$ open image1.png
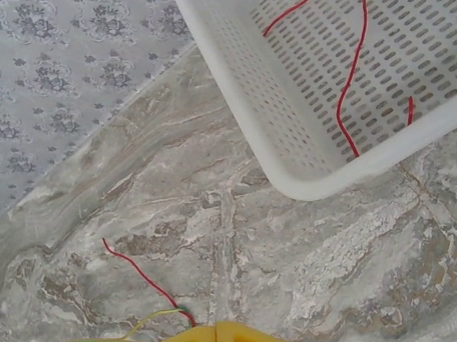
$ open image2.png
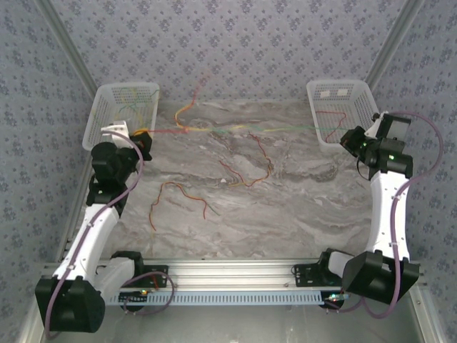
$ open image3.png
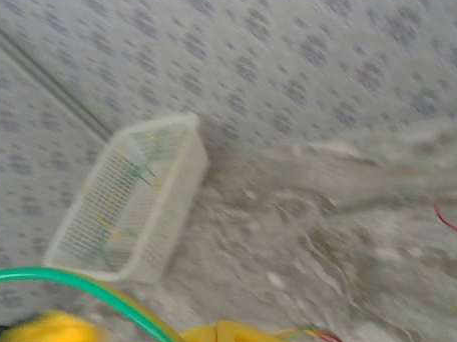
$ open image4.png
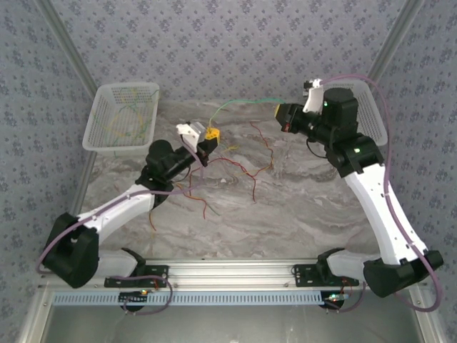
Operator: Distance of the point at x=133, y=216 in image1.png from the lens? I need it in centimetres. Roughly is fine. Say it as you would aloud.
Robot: Fifty centimetres.
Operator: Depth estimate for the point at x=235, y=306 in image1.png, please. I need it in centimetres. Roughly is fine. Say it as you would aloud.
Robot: Thirty-nine centimetres.
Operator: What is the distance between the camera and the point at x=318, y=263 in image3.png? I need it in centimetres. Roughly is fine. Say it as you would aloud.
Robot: Fifty-four centimetres.
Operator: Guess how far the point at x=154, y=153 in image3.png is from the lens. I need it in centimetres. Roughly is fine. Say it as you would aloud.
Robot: Eighty-eight centimetres.
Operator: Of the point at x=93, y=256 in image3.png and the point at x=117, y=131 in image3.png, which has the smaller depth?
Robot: The point at x=93, y=256 in image3.png.
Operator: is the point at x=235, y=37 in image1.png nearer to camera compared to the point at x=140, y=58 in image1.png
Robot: Yes.
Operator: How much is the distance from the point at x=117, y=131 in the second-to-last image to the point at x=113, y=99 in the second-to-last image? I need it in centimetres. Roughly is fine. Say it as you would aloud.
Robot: Twelve centimetres.
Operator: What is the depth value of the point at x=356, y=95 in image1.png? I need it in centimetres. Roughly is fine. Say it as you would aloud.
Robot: Thirty-eight centimetres.
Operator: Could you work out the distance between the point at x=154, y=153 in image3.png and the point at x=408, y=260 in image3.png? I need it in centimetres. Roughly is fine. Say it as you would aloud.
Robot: Fifty-eight centimetres.
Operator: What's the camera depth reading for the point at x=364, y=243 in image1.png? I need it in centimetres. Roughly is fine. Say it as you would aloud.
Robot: Thirty-four centimetres.
